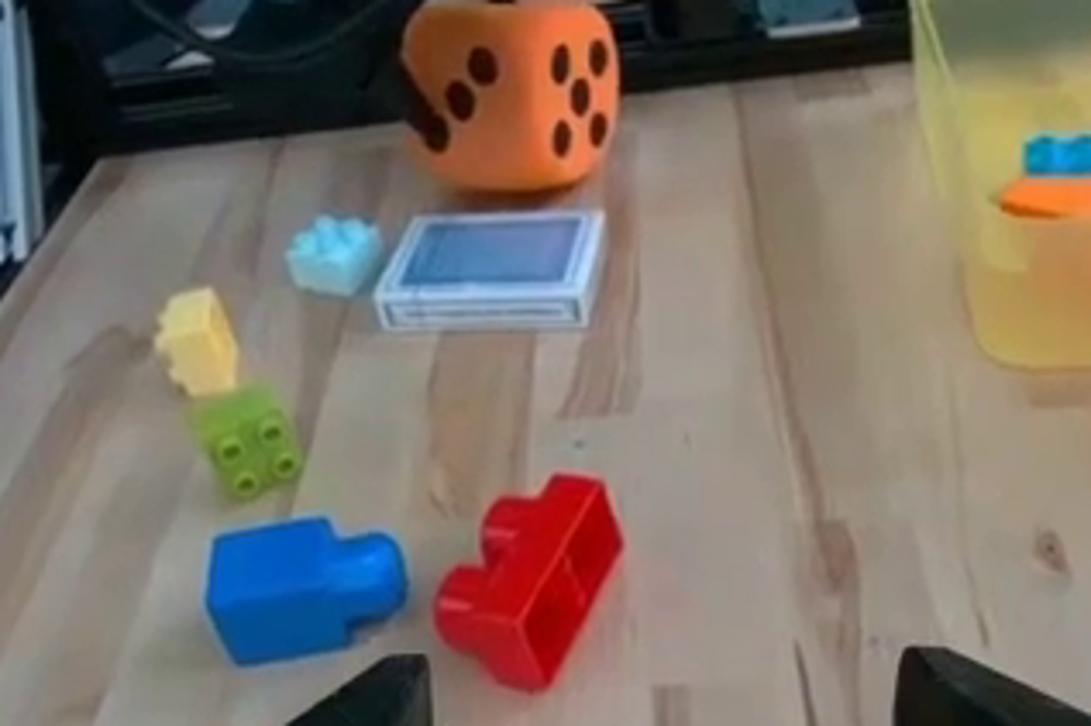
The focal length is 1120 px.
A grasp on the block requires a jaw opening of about 4.1 cm.
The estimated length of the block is 6.9 cm.
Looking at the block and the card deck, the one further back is the card deck.
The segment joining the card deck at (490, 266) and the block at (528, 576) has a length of 20.4 cm.
